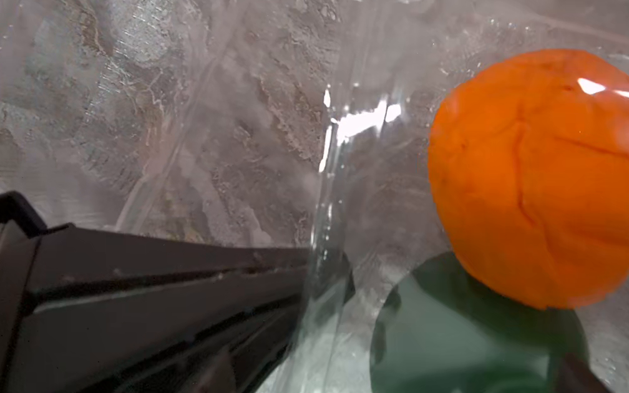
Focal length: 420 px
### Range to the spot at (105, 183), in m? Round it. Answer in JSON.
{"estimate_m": 0.27}

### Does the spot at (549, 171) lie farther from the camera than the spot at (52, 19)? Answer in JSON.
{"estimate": false}

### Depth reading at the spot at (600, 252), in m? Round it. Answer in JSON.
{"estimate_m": 0.10}

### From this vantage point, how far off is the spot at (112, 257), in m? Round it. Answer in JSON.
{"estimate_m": 0.12}

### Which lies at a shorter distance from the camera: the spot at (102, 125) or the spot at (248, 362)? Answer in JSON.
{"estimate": "spot at (248, 362)"}

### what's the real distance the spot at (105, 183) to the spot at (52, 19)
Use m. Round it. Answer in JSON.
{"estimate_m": 0.12}

